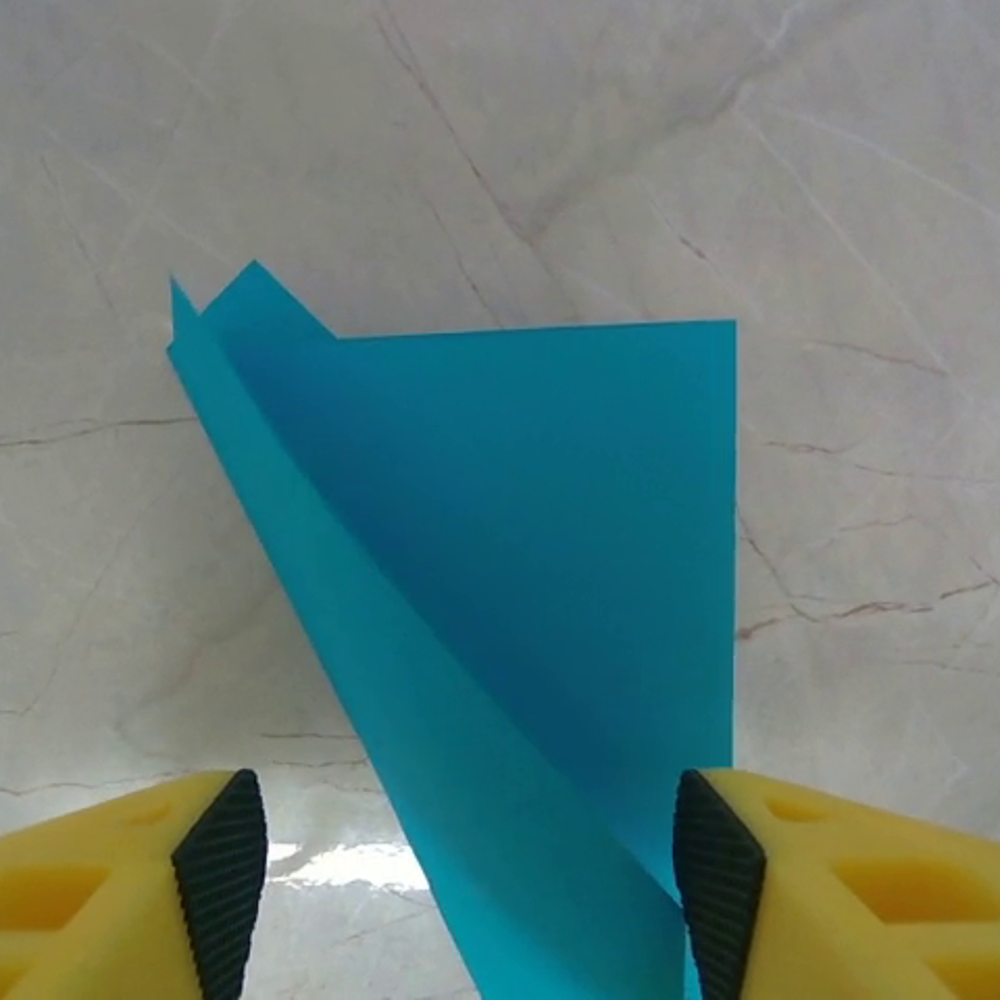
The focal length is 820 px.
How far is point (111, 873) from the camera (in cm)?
6.8
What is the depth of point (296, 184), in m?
0.117
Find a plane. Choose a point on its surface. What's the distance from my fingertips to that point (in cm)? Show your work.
Where the fingertips would meet: at (468, 812), depth ≈ 9.3 cm
Plane: at (515, 563), depth ≈ 12.4 cm
Ahead = object depth − fingertip depth = 12.4 − 9.3 = 3.1 cm
Right of the fingertips ≈ 0.7 cm
Down from the fingertips ≈ -2.6 cm
Total distance = √(ahead² + right² + down²) = √(3.1² + 0.7² + (-2.6)²) = 4.1 cm
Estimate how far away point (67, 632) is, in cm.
11.7
